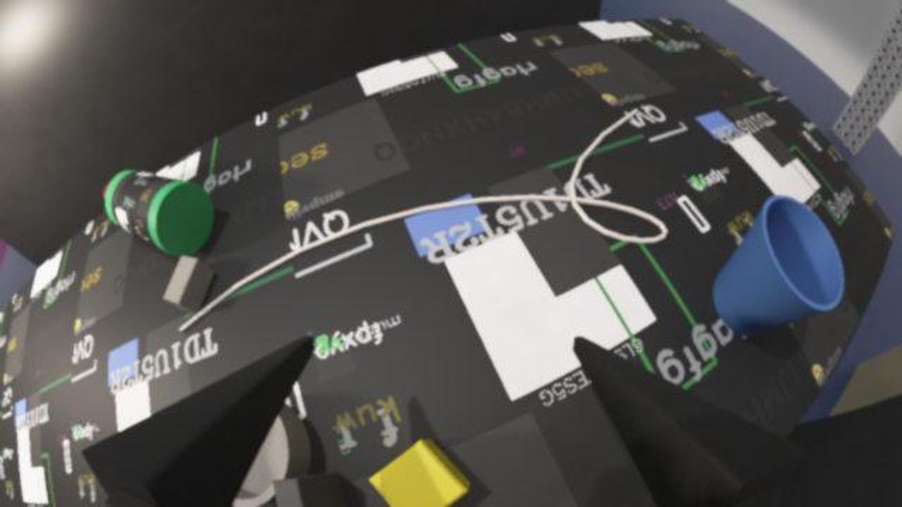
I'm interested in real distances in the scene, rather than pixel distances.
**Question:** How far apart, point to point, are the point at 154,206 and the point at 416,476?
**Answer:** About 10.8 in

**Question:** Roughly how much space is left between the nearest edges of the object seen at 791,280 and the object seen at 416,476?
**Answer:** About 7.6 in

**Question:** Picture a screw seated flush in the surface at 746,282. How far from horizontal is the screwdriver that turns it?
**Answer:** About 9°

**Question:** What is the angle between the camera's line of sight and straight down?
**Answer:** About 30°

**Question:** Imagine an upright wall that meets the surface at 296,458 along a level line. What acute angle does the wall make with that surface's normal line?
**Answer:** About 88°

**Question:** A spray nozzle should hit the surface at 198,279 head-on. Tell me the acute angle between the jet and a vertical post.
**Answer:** About 89°

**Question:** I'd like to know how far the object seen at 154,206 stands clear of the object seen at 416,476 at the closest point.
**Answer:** About 9.5 in

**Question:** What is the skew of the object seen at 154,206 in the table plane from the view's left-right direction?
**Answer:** About 18°

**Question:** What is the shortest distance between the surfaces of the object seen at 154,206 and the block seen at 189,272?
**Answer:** About 0.5 in

